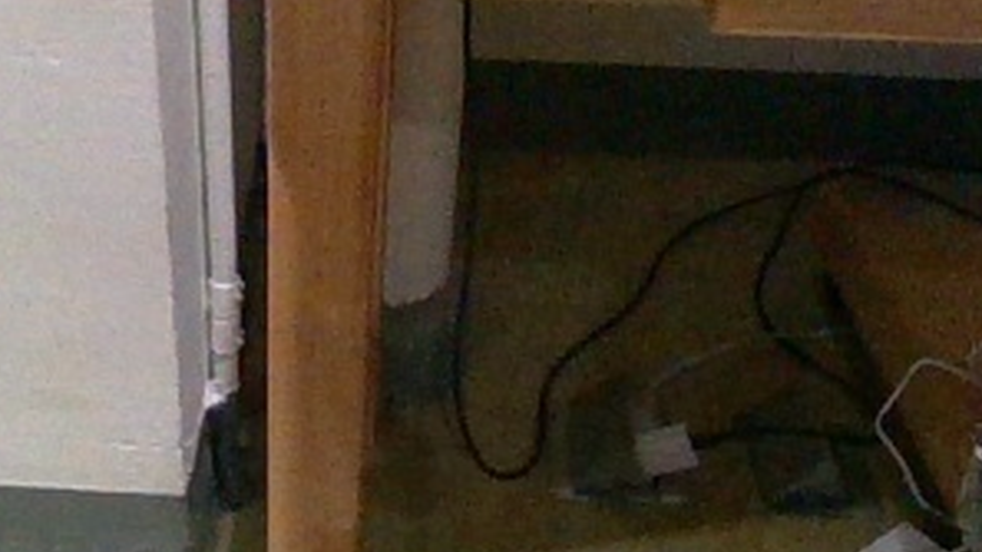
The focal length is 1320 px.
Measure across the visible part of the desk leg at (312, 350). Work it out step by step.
Actual size ≈ 4.1 cm
Edge pixels: (269, 350), (375, 350)
Size in pixels = 375 - 269 = 106 px
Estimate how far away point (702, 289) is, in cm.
135.6
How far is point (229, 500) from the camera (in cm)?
103.1
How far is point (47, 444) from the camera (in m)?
0.926
